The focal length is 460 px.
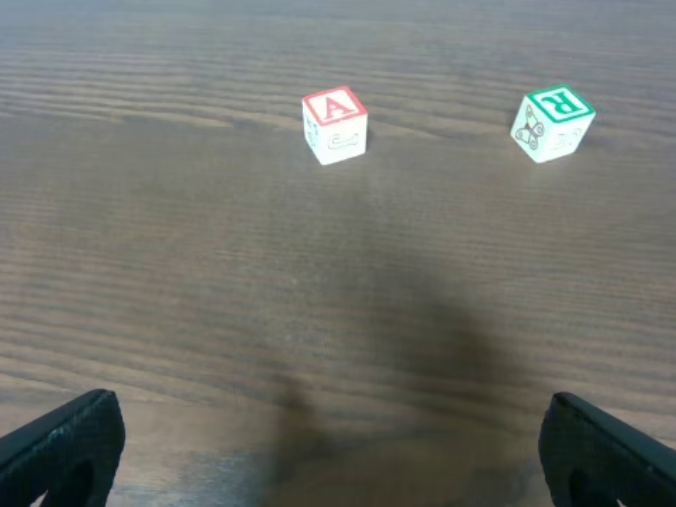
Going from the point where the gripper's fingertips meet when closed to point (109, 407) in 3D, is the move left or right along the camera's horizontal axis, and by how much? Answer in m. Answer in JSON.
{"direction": "left", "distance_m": 0.043}

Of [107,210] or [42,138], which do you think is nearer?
[107,210]

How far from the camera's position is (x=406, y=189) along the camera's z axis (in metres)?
0.27

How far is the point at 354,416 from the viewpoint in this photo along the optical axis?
0.19 metres

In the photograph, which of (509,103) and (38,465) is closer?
(38,465)

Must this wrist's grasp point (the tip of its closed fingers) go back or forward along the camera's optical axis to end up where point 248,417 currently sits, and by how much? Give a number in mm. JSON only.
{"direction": "forward", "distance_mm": 96}

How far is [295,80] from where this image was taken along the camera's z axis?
1.068ft

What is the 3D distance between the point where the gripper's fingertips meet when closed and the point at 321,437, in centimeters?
10.1

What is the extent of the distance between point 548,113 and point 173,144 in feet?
0.74

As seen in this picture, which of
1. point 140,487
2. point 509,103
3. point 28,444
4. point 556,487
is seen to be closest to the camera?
point 28,444

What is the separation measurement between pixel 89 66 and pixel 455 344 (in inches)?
12.85

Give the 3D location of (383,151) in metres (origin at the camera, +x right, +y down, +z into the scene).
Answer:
(0.028, -0.063, 0.284)

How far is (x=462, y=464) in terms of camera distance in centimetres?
18.2

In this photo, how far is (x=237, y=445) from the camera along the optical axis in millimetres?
185

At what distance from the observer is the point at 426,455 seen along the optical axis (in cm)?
18.3

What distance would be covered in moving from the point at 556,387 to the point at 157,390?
174mm

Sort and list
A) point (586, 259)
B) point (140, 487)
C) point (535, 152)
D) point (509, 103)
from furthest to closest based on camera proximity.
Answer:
point (509, 103) → point (535, 152) → point (586, 259) → point (140, 487)

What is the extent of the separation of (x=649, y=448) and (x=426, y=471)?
0.12 metres

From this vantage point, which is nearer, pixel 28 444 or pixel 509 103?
pixel 28 444

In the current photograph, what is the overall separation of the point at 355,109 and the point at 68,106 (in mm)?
204

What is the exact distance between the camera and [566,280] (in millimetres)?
231

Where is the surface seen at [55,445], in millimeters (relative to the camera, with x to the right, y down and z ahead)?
(-46, 31, 72)

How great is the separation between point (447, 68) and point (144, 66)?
224mm

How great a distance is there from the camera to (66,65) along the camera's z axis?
13.28 inches

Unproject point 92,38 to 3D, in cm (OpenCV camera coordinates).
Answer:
(-19.7, -17.2, 35.9)

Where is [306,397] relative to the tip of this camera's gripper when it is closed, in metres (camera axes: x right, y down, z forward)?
(-0.010, 0.028, 0.101)

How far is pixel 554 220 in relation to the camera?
0.830 ft
